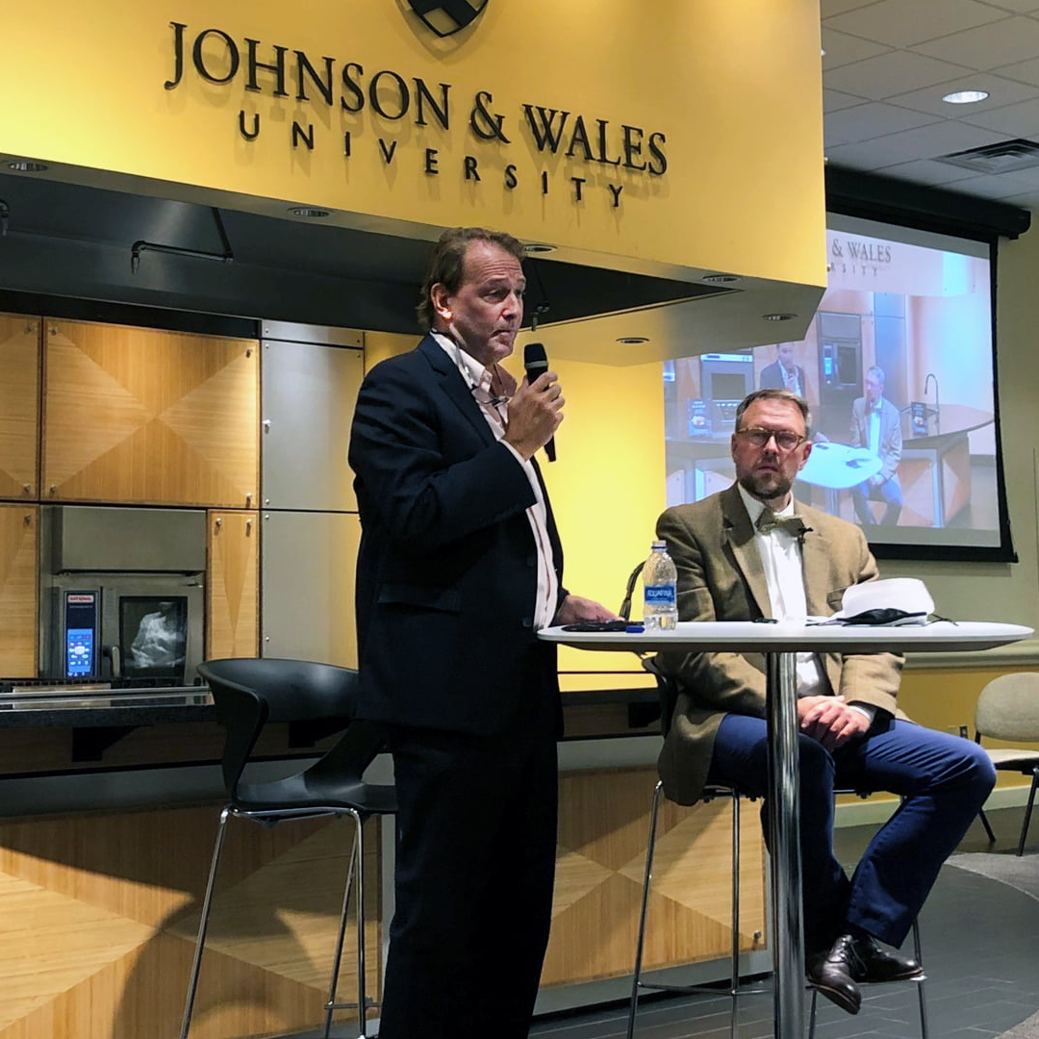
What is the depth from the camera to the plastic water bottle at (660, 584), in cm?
286.9
